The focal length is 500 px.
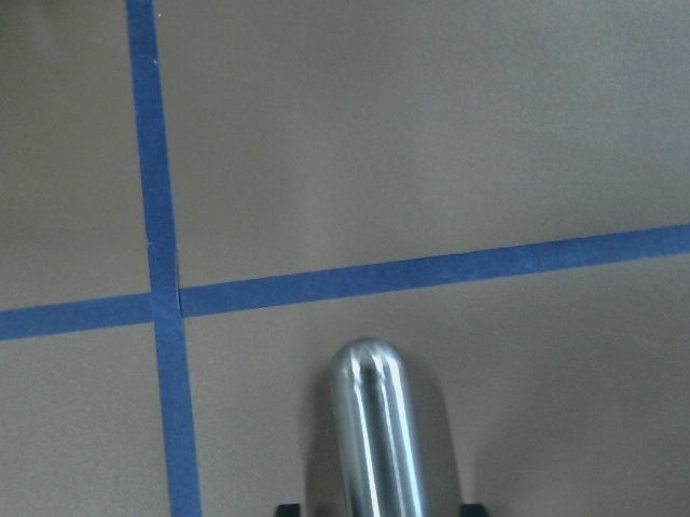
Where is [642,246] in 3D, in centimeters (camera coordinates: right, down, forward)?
(9.9, -0.5, 16.8)

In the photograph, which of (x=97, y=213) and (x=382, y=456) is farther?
(x=97, y=213)

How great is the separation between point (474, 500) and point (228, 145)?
14.2 cm

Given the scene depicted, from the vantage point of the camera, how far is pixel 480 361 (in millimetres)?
164

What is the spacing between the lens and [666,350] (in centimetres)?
16.4

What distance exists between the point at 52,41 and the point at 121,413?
0.429 feet

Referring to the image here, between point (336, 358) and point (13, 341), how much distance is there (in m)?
0.108

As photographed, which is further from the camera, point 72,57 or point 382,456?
point 72,57

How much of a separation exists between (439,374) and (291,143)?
0.301 feet

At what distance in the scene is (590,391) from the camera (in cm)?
16.3

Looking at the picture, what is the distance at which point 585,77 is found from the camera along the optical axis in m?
0.173

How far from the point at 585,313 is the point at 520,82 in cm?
8.2

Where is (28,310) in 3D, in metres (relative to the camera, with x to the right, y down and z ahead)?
(-0.105, 0.016, 0.166)

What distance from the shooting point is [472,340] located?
0.540 ft

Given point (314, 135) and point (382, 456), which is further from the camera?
point (314, 135)

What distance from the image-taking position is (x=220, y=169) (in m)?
0.170

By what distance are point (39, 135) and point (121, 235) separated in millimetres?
46

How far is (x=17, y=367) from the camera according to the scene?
0.538ft

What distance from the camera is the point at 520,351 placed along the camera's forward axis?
164 mm

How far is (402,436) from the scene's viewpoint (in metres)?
0.147

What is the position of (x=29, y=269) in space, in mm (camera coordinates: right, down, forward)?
(-106, 3, 167)
